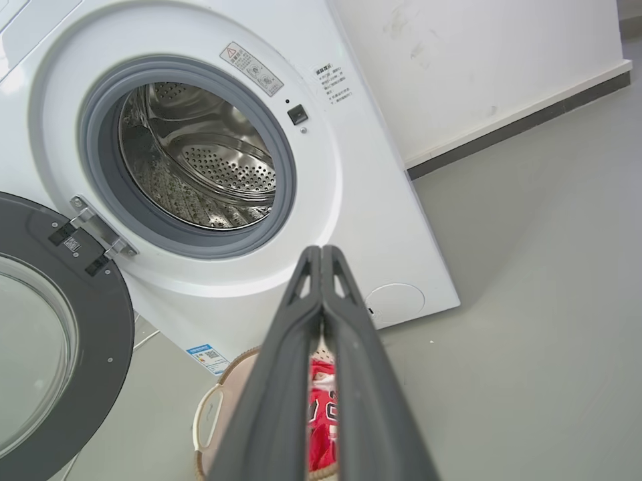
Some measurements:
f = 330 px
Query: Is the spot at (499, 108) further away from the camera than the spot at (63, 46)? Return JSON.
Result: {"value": true}
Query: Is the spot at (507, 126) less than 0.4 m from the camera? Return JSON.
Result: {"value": false}
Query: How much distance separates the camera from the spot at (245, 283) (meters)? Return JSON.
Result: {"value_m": 0.643}
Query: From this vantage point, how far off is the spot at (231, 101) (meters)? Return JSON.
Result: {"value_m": 0.443}
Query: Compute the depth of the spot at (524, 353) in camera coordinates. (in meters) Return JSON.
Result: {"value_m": 0.545}
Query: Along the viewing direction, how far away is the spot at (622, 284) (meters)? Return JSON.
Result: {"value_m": 0.546}
